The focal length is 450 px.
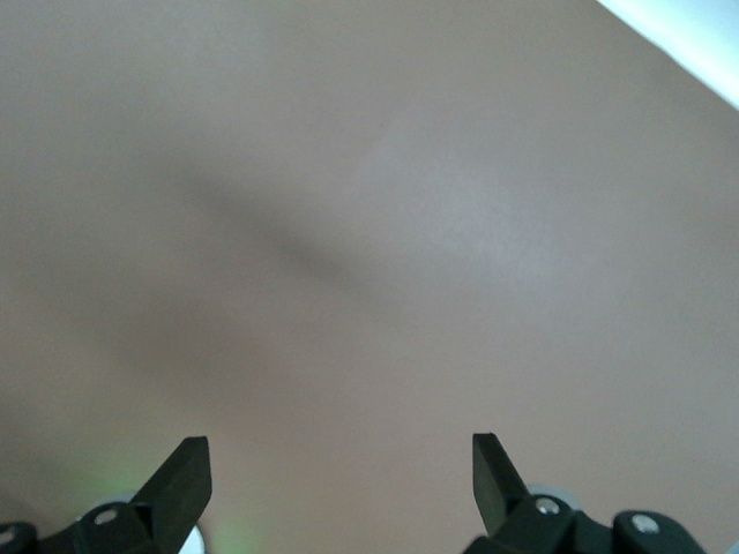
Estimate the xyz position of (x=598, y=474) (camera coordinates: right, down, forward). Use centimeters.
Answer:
(33.1, 28.7, 64.7)

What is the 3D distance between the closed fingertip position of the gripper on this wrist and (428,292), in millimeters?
476

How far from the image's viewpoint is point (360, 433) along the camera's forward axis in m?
0.664

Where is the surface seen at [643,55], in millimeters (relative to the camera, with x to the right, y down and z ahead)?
(347, -285, 565)

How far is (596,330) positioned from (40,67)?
85.9 cm

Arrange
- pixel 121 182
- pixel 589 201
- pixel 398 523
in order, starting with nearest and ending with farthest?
pixel 589 201, pixel 121 182, pixel 398 523

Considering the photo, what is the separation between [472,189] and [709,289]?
34.9cm

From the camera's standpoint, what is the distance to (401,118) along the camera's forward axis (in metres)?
0.600

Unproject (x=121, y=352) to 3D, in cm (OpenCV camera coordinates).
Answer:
(-38.0, 11.2, 67.2)

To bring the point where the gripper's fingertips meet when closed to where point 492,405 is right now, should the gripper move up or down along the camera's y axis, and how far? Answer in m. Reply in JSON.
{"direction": "down", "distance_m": 0.124}

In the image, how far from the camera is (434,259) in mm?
623

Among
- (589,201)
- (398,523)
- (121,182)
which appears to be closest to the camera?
(589,201)

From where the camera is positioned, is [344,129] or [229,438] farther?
[229,438]

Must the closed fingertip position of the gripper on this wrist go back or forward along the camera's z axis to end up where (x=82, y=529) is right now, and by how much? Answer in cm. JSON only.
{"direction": "back", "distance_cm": 6.3}

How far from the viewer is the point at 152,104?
618 mm

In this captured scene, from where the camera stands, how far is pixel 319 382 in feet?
2.159

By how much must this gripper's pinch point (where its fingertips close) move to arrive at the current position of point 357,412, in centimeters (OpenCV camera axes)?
(-1.1, 13.8, 49.7)

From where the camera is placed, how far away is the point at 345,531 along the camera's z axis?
0.687 metres

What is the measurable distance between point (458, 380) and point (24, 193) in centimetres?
68.9

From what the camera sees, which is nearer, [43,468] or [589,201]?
[589,201]

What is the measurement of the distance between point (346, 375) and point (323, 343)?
0.192 ft

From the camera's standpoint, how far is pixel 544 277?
24.24 inches

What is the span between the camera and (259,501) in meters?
0.691

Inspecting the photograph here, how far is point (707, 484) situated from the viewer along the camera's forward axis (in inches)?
25.01

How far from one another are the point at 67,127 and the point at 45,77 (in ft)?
0.235

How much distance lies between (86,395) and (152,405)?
10.9 centimetres
